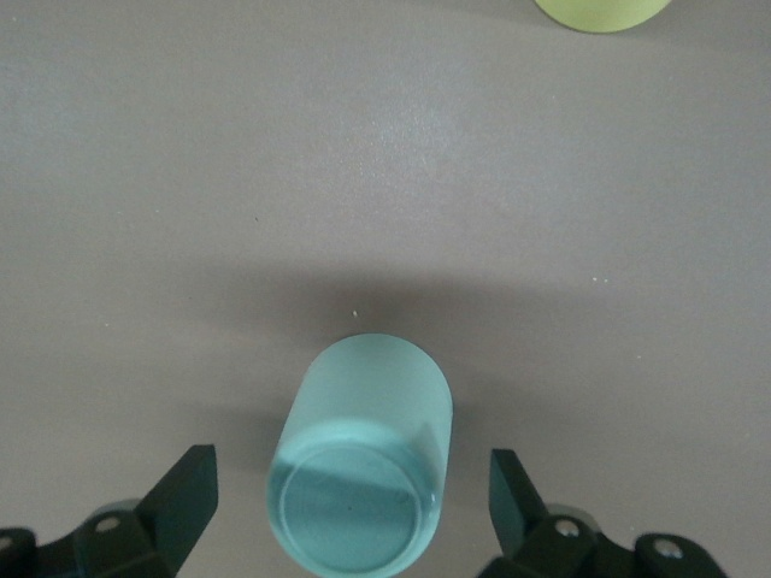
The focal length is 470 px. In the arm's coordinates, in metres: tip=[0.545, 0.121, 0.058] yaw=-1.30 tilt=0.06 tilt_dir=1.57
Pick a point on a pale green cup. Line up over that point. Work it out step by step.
Pale green cup: at (362, 470)
Where the gripper would land: (357, 460)
Error right in the image: about 0.004 m
Error up in the image: about 0.006 m, ignoring height (the point only appears below the landing spot because of the viewpoint)
Image right, in the arm's axes = (cos(yaw), sin(yaw)) = (cos(-1.30), sin(-1.30)) = (0.267, -0.964)
Image up, in the arm's axes = (-sin(yaw), cos(yaw)) = (0.964, 0.267)
Move = error right * image right + error up * image up = 0.004 * (0.267, -0.964) + 0.006 * (0.964, 0.267) = (0.007, -0.002) m
Goal = tip + move = (0.545, 0.121) + (0.007, -0.002) = (0.552, 0.119) m
Length of the move = sqrt(0.007^2 + (-0.002)^2) = 0.007 m
Lined up already (within 0.02 m)? 0.007 < 0.02, so yes
